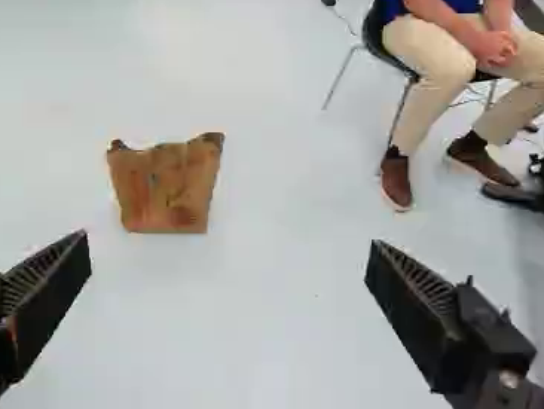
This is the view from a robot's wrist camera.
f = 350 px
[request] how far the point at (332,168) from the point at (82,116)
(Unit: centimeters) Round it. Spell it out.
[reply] one hundred fifteen centimetres
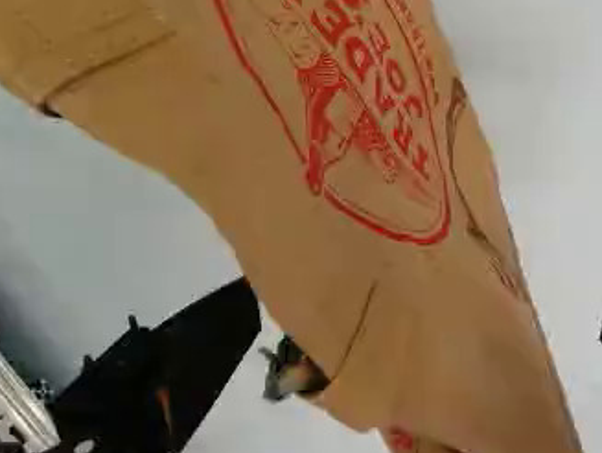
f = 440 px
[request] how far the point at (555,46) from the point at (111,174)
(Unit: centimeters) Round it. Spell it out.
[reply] forty-one centimetres
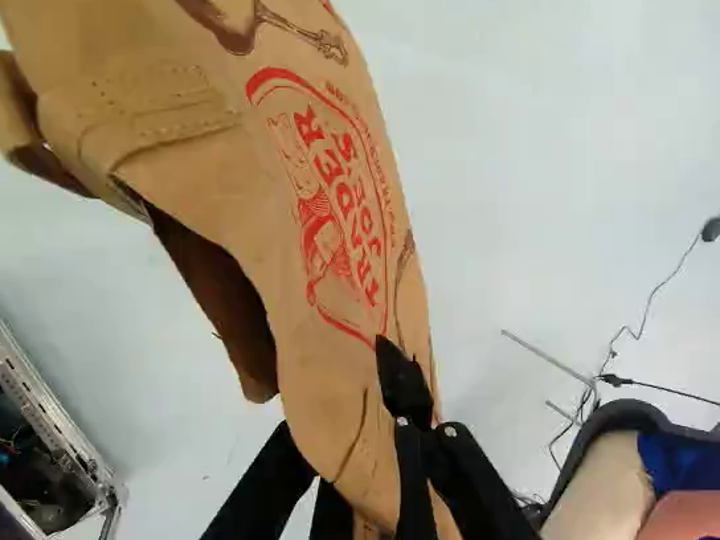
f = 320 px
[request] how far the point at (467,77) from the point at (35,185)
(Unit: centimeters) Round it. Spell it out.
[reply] one hundred eight centimetres
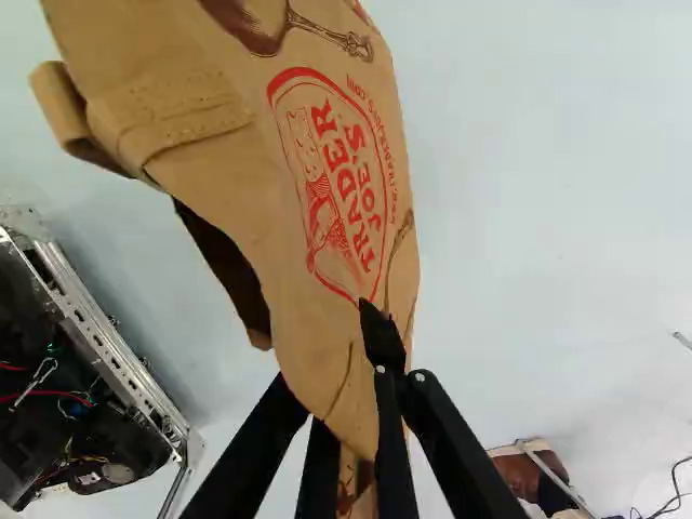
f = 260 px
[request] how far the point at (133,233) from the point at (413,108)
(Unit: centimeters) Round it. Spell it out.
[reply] fifty centimetres
